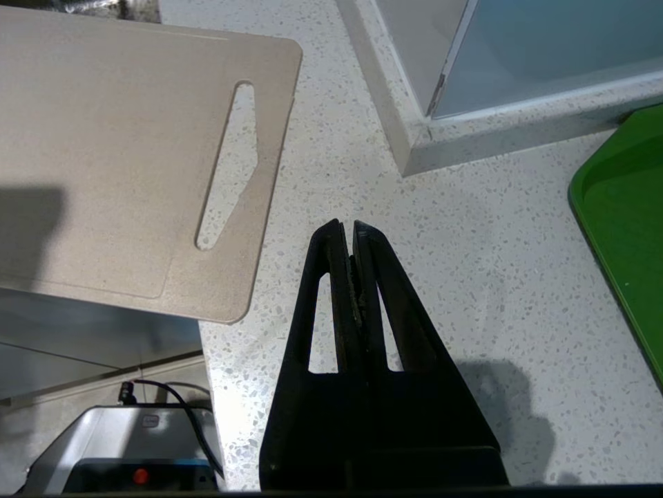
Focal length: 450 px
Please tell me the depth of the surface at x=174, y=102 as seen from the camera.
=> About 0.368 m from the camera.
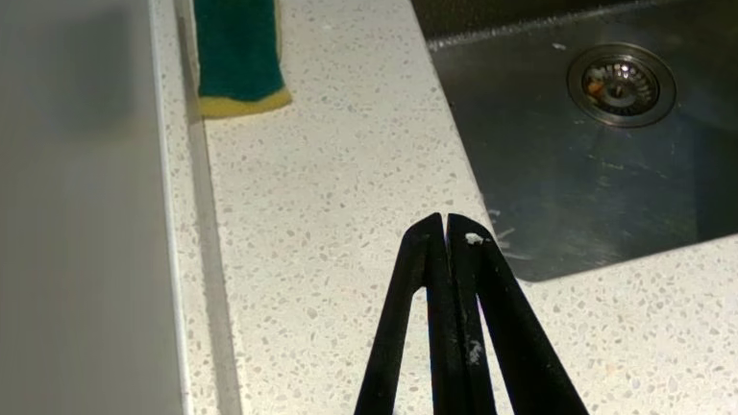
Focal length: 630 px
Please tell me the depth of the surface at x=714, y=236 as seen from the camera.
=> About 0.563 m from the camera.
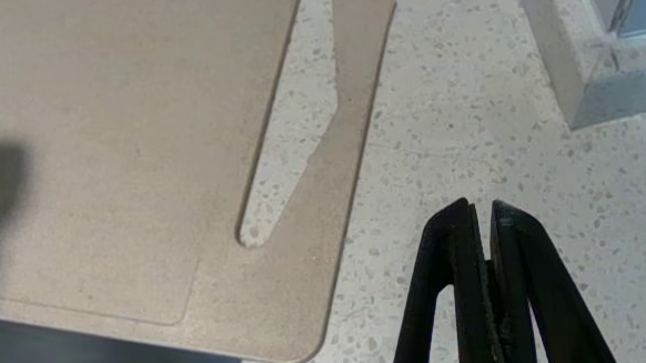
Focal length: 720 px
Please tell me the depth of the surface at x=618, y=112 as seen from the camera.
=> About 0.330 m from the camera.
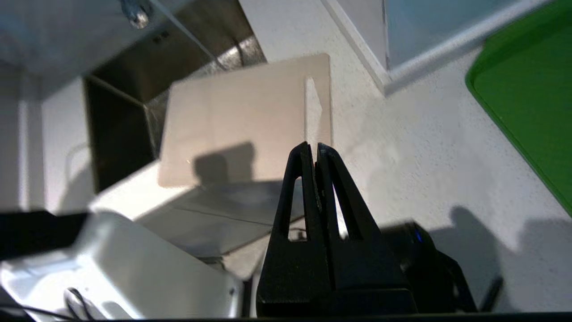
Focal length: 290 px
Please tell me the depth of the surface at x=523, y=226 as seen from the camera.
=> About 0.383 m from the camera.
